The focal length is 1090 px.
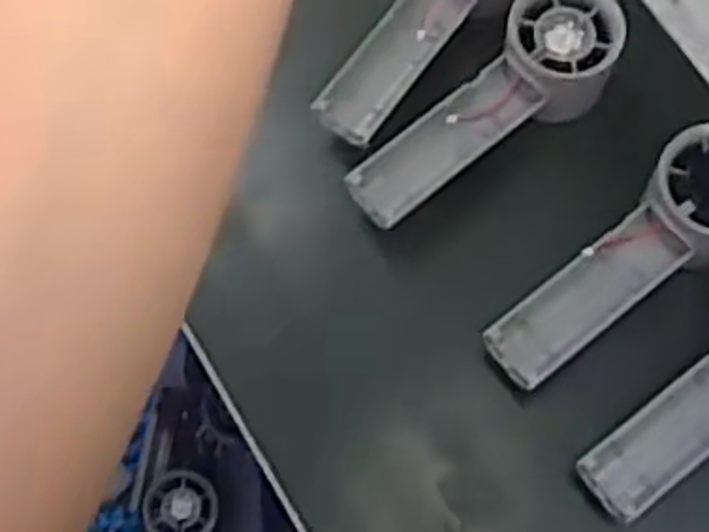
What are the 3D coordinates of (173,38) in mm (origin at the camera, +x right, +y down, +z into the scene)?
(-28, -35, 169)

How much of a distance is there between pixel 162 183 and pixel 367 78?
15.20 inches

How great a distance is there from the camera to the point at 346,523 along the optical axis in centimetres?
52.4

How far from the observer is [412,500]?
0.534 m

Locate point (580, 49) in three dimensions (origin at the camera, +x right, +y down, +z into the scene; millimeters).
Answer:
(112, -107, 533)

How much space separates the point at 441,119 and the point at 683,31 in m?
0.155

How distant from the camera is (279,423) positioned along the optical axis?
21.01 inches

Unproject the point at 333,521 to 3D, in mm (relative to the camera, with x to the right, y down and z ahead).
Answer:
(-10, 121, 523)

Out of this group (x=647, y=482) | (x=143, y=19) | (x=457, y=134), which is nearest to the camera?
(x=143, y=19)

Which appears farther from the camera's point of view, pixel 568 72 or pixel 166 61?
pixel 568 72

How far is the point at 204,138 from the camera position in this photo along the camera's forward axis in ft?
0.595

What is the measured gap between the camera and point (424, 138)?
1.776 feet

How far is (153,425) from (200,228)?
717 mm

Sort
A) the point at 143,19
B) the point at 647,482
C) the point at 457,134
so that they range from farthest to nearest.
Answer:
1. the point at 457,134
2. the point at 647,482
3. the point at 143,19

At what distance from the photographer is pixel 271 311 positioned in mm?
543

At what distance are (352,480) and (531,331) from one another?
0.114 m

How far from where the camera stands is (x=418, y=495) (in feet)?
1.757

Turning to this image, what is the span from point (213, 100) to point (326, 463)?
1.229 feet

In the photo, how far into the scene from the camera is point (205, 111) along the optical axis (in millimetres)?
179

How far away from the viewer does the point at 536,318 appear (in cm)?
51.3

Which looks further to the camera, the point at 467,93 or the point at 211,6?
the point at 467,93

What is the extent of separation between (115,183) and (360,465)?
38.6 cm

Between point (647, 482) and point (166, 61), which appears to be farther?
point (647, 482)
